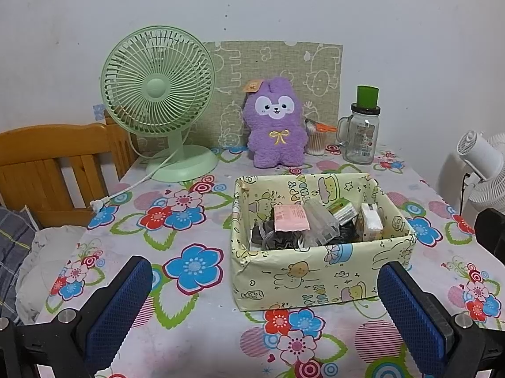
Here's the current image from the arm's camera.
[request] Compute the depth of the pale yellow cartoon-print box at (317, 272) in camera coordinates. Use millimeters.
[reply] The pale yellow cartoon-print box at (317, 272) sits about 253 millimeters away.
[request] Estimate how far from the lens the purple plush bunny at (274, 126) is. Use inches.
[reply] 23.6 inches from the camera.
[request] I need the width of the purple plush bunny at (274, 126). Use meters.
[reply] I'd say 0.129 meters.
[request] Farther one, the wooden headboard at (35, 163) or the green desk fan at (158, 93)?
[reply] It's the wooden headboard.
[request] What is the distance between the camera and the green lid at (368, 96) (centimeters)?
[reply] Approximately 57.2 centimeters.
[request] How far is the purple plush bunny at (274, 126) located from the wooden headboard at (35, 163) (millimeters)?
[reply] It comes to 770 millimeters.
